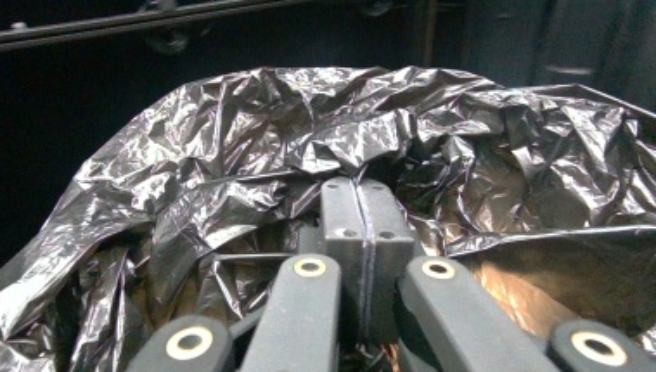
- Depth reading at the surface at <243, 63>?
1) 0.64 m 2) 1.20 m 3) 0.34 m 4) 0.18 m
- 2
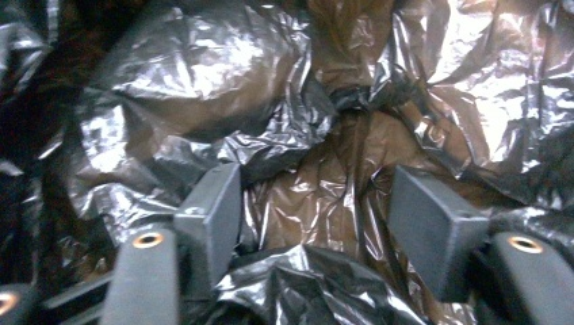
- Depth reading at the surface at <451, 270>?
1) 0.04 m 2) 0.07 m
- 2
